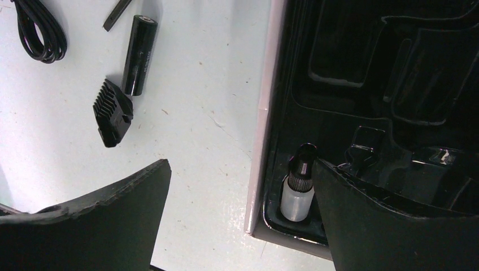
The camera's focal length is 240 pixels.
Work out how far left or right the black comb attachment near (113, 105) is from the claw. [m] left 0.124
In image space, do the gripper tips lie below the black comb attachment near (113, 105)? yes
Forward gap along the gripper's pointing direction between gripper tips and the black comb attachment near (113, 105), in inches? 3.6
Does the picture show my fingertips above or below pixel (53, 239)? above
